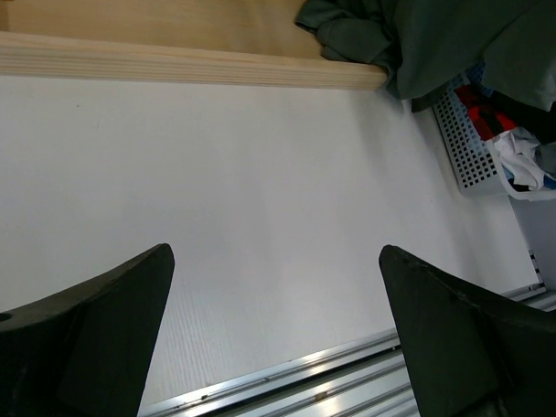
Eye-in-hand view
Input: Give an estimate of the distance between the surface at (x=451, y=24) and the container @ (x=467, y=151).
Output: 0.246 meters
Input: Give an estimate of the distance between the surface at (x=307, y=313) and the surface at (x=18, y=407).
Output: 0.417 meters
Input: Give an estimate of the distance between the surface at (x=197, y=66) and the surface at (x=500, y=405).
Output: 0.470 meters
Input: Give an estimate of the distance between the surface at (x=292, y=282) and the surface at (x=302, y=272).
Output: 0.021 meters
Input: What depth does the camera see the container @ (x=467, y=151) at?
Output: 0.640 meters
Input: What's nearer the camera in this picture, the surface at (x=500, y=405) or the surface at (x=307, y=313)?
Output: the surface at (x=500, y=405)
Input: What's the range from the camera to the surface at (x=451, y=24)?
Output: 0.475 meters
